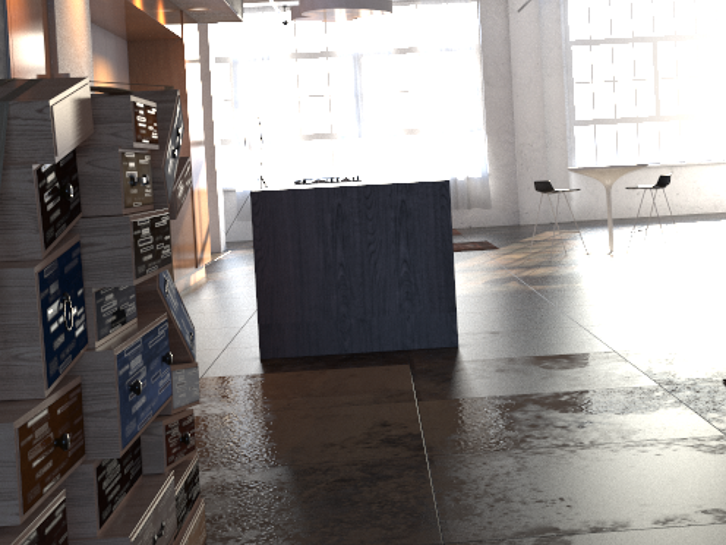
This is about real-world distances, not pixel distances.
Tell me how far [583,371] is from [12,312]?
169 inches

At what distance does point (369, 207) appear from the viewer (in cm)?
744

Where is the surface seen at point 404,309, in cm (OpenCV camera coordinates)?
(24, 21, 748)

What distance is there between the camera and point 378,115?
827 inches

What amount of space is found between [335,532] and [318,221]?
376 cm

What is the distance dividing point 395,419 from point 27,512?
3234mm

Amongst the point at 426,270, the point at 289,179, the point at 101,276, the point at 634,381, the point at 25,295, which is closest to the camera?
the point at 25,295

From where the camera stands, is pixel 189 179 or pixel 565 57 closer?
pixel 189 179

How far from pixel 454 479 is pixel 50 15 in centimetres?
430

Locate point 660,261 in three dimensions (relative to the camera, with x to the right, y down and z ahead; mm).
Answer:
(2882, -104, 12396)

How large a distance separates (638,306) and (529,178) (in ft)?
40.3

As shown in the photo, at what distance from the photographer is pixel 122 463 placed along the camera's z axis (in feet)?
9.95

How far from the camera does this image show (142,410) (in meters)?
3.06

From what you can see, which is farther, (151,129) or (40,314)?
(151,129)

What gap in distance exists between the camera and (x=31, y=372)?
245cm

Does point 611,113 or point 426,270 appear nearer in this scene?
point 426,270

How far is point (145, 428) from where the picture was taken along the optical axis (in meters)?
3.10

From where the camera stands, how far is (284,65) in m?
21.0

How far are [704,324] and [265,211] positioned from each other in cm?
272

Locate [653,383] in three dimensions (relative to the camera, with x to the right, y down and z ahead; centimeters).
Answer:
(133, 51, 589)

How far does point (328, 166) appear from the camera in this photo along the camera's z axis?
69.6 ft

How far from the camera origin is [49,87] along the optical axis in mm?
2626

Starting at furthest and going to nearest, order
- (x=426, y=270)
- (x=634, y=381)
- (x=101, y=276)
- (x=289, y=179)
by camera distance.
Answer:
(x=289, y=179) > (x=426, y=270) > (x=634, y=381) > (x=101, y=276)
